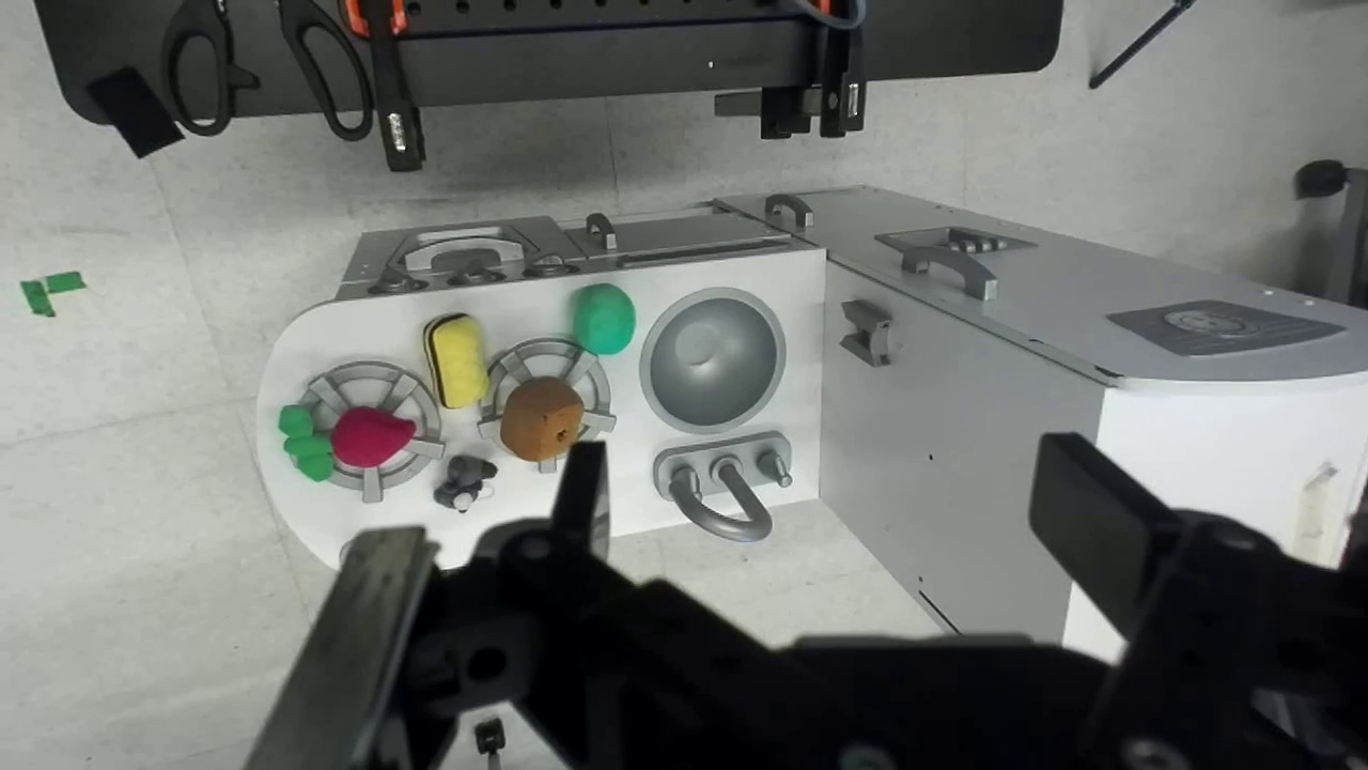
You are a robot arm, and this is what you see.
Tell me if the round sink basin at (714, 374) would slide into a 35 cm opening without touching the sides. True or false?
true

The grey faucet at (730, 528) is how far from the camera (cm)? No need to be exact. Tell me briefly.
Roughly 80 cm from the viewpoint.

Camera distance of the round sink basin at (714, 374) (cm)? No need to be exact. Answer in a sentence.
That's 86 cm.

